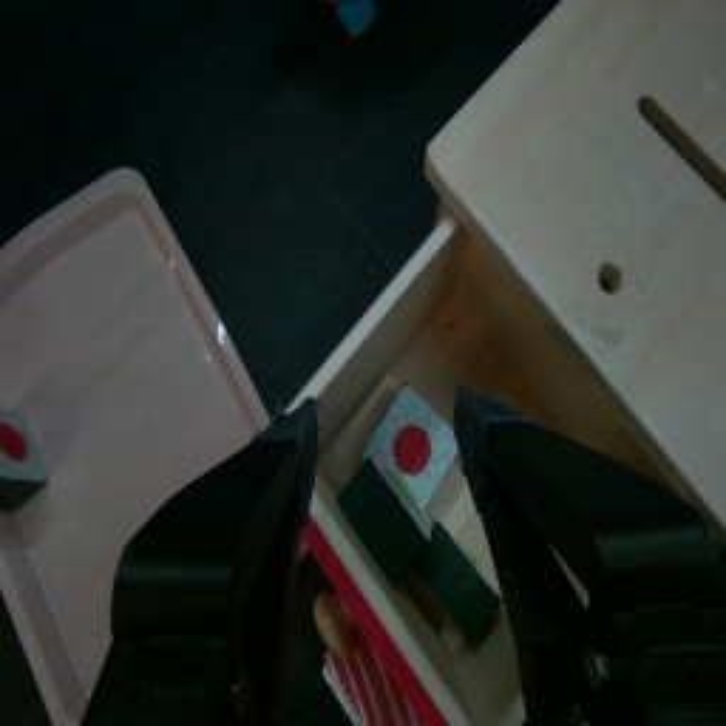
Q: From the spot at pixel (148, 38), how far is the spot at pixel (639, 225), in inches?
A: roughly 12.9 in
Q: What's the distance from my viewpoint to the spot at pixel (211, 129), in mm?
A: roughly 294 mm
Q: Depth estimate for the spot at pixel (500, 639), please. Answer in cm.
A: roughly 21.5 cm
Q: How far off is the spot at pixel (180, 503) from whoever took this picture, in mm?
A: roughly 85 mm
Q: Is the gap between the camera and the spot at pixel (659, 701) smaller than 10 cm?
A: yes
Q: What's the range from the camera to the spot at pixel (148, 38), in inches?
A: roughly 12.4 in
